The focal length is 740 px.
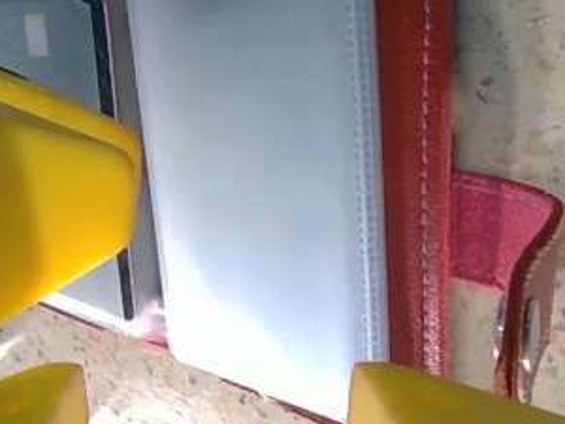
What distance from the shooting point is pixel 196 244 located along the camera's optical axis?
6.70 inches

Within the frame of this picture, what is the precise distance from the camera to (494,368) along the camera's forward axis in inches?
5.83

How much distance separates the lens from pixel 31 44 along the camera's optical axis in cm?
18.5

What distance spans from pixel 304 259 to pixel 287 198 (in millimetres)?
13

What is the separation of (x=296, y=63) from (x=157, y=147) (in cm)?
4.5

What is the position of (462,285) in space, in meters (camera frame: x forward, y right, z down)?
(0.146, 0.034, 0.013)

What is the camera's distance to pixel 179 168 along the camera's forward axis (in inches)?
6.50

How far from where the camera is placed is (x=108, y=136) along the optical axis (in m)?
0.137

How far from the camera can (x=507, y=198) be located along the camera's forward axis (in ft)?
0.437

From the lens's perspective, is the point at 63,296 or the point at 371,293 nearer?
the point at 371,293

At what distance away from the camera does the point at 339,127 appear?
0.454ft

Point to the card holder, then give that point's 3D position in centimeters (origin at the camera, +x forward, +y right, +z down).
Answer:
(260,178), at (15.3, -0.5, -0.7)

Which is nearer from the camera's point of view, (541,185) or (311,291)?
(541,185)

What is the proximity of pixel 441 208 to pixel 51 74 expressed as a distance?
0.105 meters

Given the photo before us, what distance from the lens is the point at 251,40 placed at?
5.63 inches

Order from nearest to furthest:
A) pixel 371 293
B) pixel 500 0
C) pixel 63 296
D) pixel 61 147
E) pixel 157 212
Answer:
1. pixel 61 147
2. pixel 500 0
3. pixel 371 293
4. pixel 157 212
5. pixel 63 296

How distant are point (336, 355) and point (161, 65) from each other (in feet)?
0.235

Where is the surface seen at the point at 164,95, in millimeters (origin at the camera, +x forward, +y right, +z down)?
(161, -26, -26)
